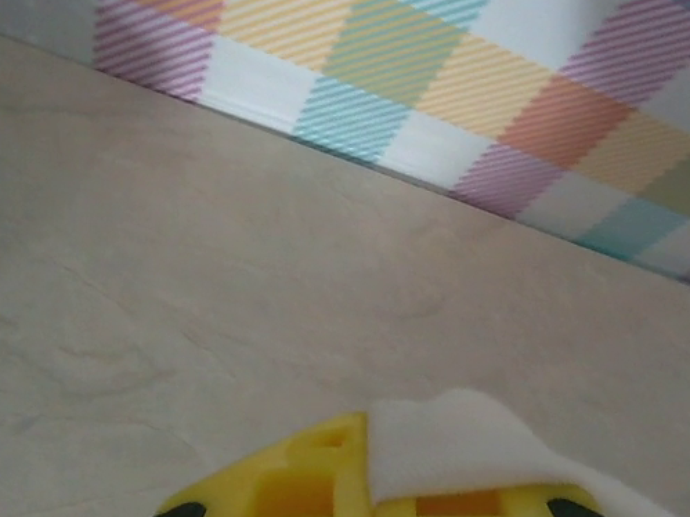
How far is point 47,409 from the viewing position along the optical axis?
0.326 metres

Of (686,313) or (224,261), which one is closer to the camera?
(224,261)

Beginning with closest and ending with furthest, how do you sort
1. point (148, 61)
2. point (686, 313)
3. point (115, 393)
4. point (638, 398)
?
point (115, 393), point (148, 61), point (638, 398), point (686, 313)

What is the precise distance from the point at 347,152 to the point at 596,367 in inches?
12.53

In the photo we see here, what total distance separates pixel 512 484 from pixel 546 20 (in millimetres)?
404

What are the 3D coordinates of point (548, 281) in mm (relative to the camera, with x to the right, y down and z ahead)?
(209, 23, 550)

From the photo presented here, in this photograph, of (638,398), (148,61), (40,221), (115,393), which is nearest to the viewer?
(115,393)

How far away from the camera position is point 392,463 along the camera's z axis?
2.88 inches

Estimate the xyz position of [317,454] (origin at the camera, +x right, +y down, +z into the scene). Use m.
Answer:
(-0.004, 0.027, 0.077)

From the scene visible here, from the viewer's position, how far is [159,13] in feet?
1.341

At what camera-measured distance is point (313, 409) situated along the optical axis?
1.277 feet

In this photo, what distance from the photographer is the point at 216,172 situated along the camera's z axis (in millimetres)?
453

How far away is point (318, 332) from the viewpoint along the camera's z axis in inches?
16.53

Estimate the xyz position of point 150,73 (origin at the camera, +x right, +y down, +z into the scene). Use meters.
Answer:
(-0.164, -0.156, 0.458)

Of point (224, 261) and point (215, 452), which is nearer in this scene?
point (215, 452)

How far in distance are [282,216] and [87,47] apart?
207mm

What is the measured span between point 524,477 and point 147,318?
0.343 meters

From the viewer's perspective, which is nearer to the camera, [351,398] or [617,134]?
[351,398]

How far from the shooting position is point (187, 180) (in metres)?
0.438

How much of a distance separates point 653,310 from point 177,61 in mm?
553

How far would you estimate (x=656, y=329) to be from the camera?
581mm

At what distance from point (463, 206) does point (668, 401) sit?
285 millimetres

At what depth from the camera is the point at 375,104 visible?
1.539ft
